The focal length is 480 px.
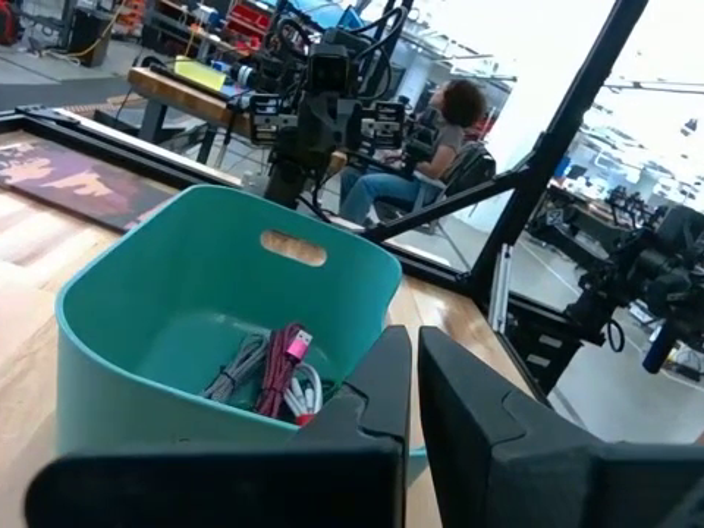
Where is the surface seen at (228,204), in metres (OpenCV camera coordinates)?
(-0.106, -0.051, 0.417)

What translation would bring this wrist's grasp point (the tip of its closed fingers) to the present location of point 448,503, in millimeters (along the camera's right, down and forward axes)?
(-1, 20, -30)

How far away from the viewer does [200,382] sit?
0.36m

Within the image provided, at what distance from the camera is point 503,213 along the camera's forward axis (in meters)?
0.77

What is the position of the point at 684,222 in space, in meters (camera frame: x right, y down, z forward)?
(0.537, -0.068, 0.730)

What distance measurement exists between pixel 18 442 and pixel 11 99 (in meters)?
4.14

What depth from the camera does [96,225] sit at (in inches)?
20.62

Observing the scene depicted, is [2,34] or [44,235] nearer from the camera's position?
[44,235]

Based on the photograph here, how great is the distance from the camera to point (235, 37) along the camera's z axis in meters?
4.83

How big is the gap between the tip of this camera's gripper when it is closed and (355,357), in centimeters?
32.3

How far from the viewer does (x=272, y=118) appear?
27.31 inches

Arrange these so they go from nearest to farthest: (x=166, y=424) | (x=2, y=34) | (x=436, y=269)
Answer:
(x=166, y=424) → (x=436, y=269) → (x=2, y=34)

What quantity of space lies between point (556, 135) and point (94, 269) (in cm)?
68.2

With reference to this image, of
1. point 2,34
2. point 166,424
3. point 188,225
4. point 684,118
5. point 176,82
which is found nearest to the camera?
point 166,424

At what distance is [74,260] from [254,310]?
16.9 centimetres

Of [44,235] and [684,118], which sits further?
[684,118]

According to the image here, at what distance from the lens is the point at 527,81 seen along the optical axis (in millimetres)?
4676

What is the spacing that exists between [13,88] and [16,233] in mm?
4185

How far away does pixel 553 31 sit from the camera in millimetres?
4455

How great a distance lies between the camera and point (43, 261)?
42.5 centimetres

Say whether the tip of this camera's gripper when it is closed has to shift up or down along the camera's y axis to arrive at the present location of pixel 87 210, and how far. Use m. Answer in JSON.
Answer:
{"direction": "up", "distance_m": 0.078}

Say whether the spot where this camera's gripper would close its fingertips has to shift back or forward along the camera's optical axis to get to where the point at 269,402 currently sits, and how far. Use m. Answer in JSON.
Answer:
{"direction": "forward", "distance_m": 0.222}

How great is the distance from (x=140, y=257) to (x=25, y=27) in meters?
5.88

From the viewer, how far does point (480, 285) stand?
2.628ft

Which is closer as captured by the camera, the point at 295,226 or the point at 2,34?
the point at 295,226

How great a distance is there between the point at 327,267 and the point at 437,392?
0.36 m

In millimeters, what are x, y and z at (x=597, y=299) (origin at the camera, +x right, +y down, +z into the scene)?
(447, 65, 833)
